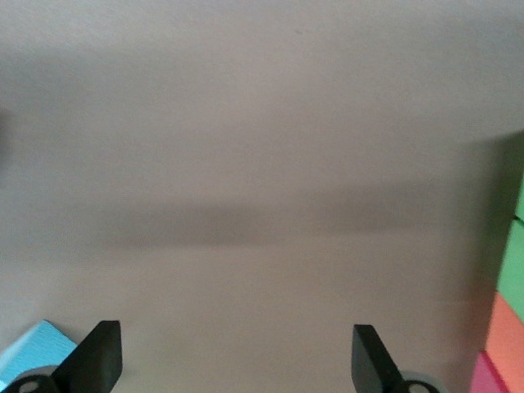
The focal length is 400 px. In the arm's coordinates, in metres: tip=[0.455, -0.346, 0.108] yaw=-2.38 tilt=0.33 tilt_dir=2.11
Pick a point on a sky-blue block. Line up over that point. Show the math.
Sky-blue block: pixel (24, 358)
Going straight down, the gripper lands at: (259, 219)
Gap right in the image ≈ -0.180 m
Gap up in the image ≈ -0.108 m
Image right, in the arm's axes = (cos(yaw), sin(yaw)) = (cos(-2.38), sin(-2.38)) = (-0.724, -0.690)
Image up, in the arm's axes = (-sin(yaw), cos(yaw)) = (0.690, -0.724)
Move = gap right · image right + gap up · image up = -0.180 · (-0.724, -0.690) + (-0.108) · (0.690, -0.724) = (0.056, 0.202) m
Goal = tip + move = (0.455, -0.346) + (0.056, 0.202) = (0.511, -0.144) m
Length of the move = √(0.056² + 0.202²) = 0.210 m
Lined up to begin with (within 0.02 m)? 0.210 ≥ 0.02, so no
